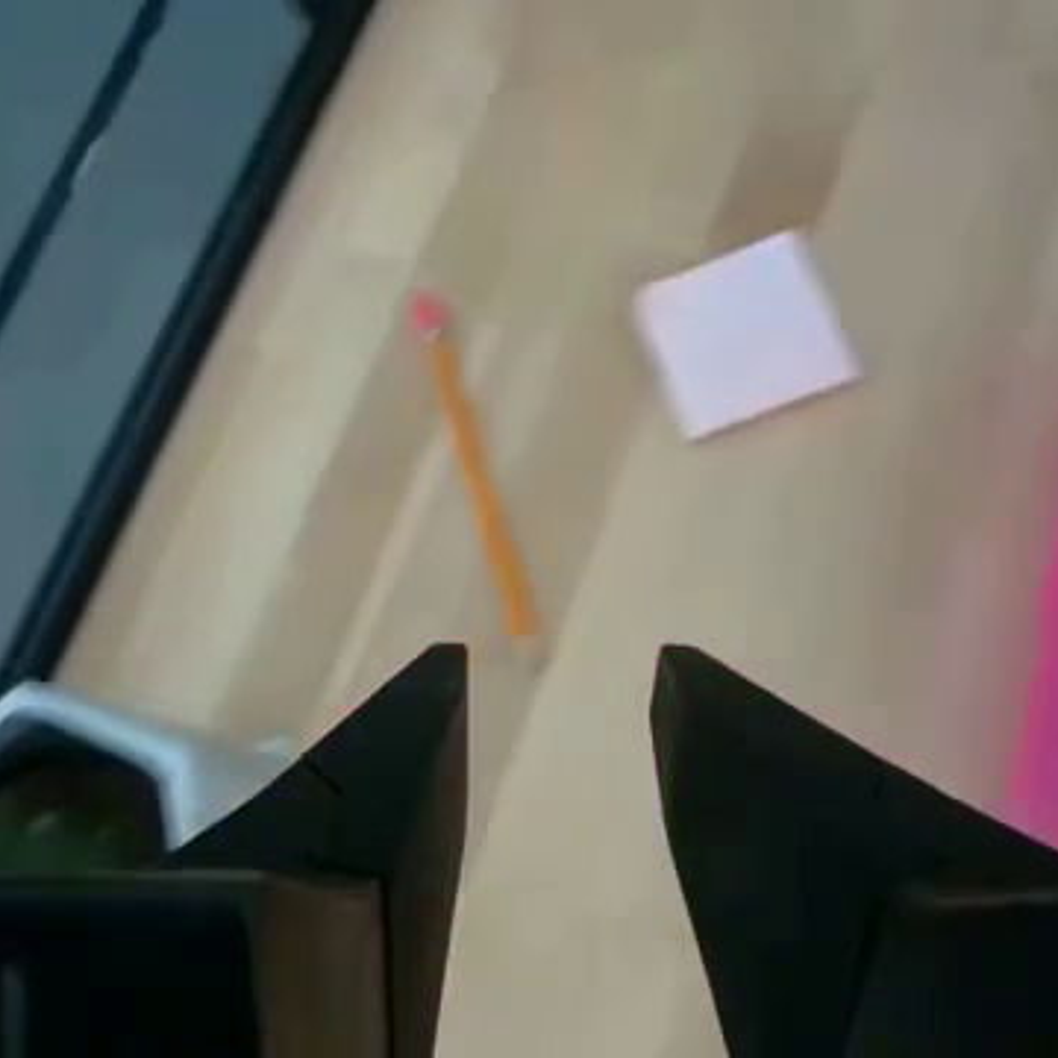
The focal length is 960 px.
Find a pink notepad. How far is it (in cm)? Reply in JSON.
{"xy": [736, 321], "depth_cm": 42.0}
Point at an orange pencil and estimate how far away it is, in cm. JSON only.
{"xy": [427, 312], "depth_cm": 48.2}
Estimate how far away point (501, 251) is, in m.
0.482
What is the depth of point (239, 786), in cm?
30.9
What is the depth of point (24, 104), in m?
1.999
